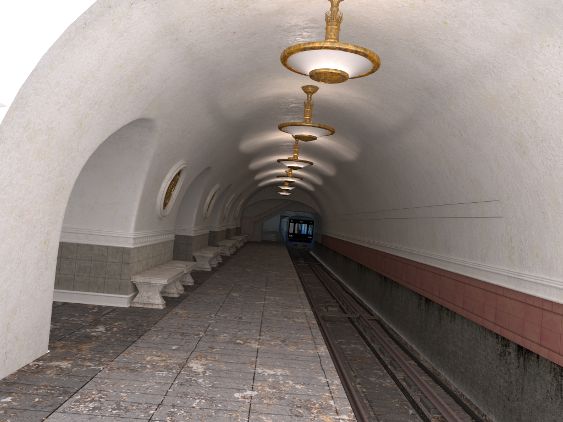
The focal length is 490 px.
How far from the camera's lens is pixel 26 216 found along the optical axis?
449 centimetres

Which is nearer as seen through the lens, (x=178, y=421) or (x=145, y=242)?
(x=178, y=421)

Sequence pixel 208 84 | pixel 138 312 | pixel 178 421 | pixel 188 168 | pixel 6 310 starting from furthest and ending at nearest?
pixel 188 168
pixel 138 312
pixel 208 84
pixel 6 310
pixel 178 421

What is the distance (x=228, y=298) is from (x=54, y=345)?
4.41m

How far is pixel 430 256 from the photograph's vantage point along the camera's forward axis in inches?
394

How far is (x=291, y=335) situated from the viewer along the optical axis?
699 centimetres

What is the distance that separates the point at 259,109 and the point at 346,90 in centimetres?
210

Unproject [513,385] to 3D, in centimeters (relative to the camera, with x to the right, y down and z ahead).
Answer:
(312, 235, 655)

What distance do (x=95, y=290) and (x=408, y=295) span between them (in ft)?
23.9

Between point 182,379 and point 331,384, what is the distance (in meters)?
1.50

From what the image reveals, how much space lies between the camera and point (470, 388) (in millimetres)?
7899

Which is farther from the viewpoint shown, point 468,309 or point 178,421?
point 468,309

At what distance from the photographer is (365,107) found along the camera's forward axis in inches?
353

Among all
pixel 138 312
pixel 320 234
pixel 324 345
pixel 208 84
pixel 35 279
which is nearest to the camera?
pixel 35 279

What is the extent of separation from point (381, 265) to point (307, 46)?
10.9 meters

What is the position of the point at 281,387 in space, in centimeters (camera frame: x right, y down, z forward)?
(0, 173, 477)

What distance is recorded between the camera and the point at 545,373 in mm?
5839

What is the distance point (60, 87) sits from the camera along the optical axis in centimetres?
418

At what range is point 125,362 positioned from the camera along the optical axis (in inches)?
201

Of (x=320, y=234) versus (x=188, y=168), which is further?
(x=320, y=234)

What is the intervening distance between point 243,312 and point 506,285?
13.6 ft

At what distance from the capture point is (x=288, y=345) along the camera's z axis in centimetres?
640

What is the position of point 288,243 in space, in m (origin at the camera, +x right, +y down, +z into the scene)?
(0.57, 2.49, 37.13)
